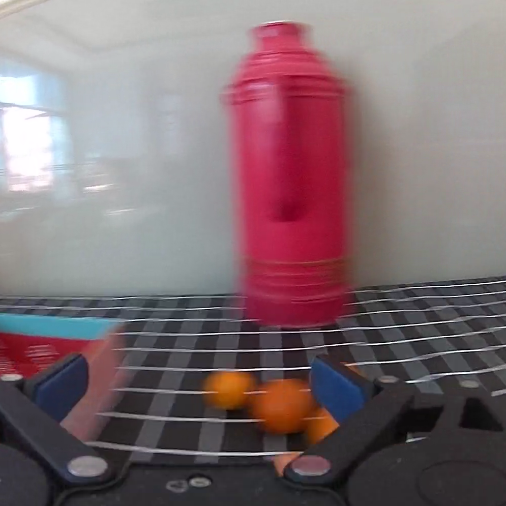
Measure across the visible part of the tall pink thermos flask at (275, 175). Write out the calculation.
Actual span ≈ 13.1 cm
Edge pixels: (233, 177), (348, 172)
Apparent span = √((348 - 233)² + (177 - 172)²) = 115 px
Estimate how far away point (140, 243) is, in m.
0.571
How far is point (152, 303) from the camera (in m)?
0.530
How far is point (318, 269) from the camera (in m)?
0.405
